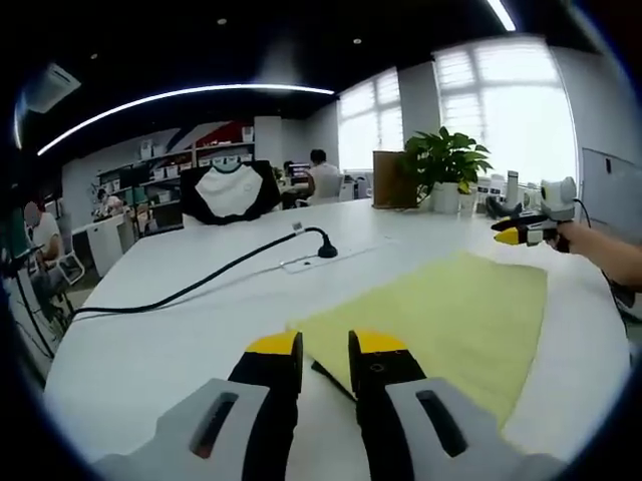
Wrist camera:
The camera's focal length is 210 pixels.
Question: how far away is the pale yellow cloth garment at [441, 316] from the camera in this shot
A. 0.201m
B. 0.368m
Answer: A

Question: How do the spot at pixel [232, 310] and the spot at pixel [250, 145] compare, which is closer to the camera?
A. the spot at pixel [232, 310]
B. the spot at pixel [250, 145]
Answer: A

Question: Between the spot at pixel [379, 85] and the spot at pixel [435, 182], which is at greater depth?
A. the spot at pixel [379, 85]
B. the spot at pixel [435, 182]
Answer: A

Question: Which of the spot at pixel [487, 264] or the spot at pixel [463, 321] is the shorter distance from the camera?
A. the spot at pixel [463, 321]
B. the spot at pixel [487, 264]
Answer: A

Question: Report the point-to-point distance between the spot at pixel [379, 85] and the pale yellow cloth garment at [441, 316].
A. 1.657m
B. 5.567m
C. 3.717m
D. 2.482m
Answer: C

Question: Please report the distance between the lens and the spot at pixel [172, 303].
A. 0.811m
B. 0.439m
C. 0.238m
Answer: C

